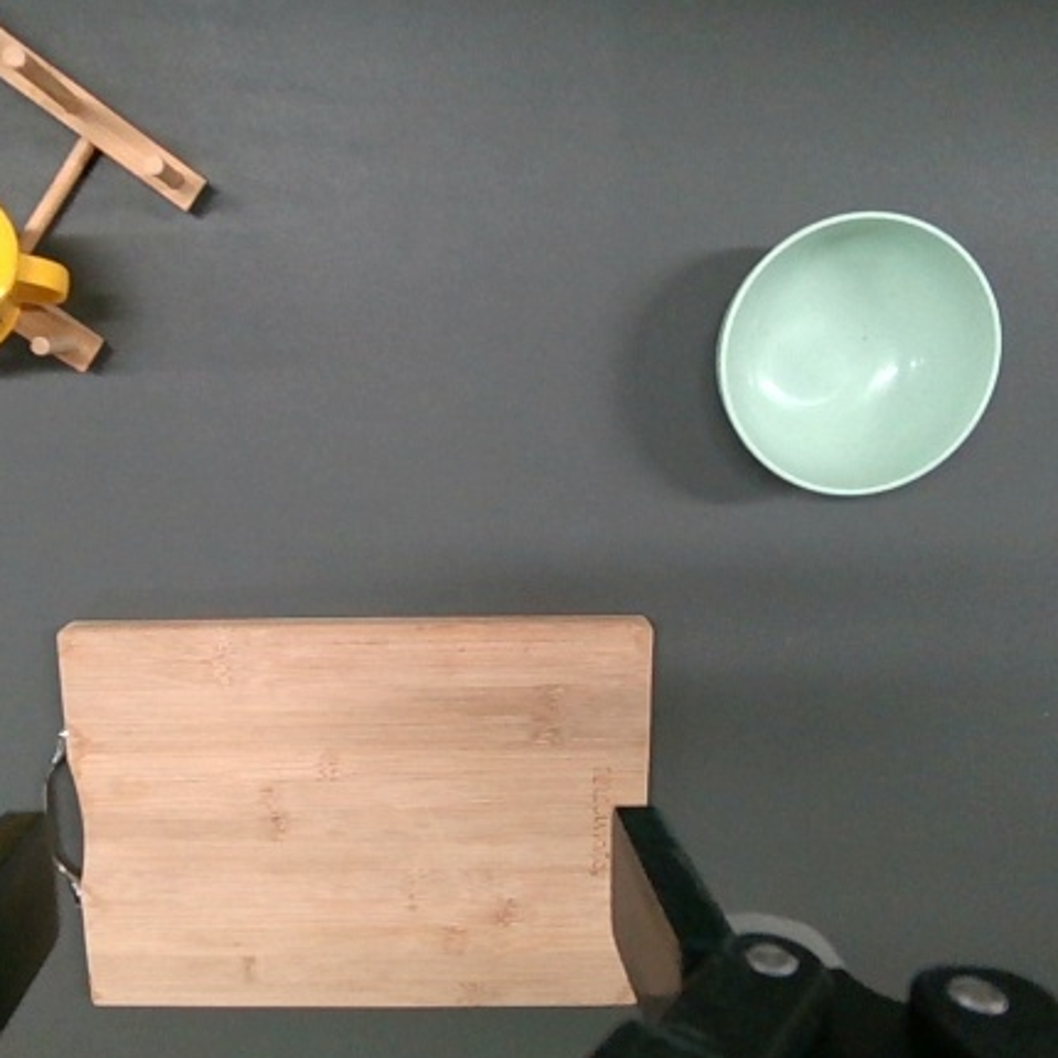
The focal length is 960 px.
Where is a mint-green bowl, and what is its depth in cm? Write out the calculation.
Pixel: (862, 333)
Endpoints: (757, 457), (964, 249)
Span in the image = √((964 - 757)² + (457 - 249)²) = 293 px
Physical span ≈ 13.5 cm
Depth = focal length · physical span / span in the image = 960 · 13.5 / 293 = 44.2 cm
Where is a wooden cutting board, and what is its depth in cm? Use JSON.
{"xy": [353, 813], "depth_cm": 54.7}
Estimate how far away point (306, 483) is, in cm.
52.3
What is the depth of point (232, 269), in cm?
50.3
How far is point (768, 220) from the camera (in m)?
0.49
